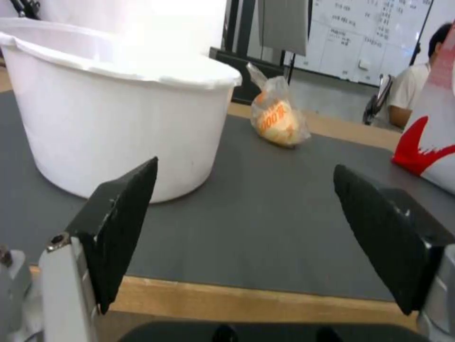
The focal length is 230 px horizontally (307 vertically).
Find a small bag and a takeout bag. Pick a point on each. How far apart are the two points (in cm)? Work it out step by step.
Small bag: pixel (277, 121), depth ≈ 39.3 cm
Takeout bag: pixel (425, 148), depth ≈ 43.1 cm
Gap across the image ≈ 29.2 cm
Depth gap = 43.1 − 39.3 = 3.8 cm
Total distance = √(gap across the image² + depth gap²) = √(29.2² + 3.8²) = 29.4 cm
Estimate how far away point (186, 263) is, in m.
0.170
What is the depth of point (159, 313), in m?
0.158
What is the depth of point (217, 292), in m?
0.158
